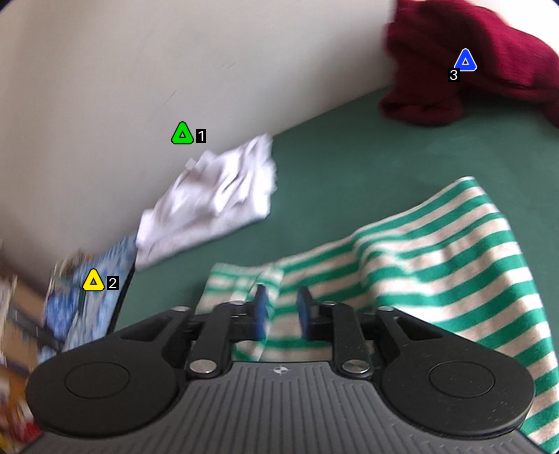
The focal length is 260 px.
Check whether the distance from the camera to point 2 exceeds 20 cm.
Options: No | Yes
Yes
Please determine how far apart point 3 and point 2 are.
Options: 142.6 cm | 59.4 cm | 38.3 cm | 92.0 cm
92.0 cm
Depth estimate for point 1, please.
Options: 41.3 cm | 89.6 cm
41.3 cm
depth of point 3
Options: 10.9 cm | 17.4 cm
17.4 cm
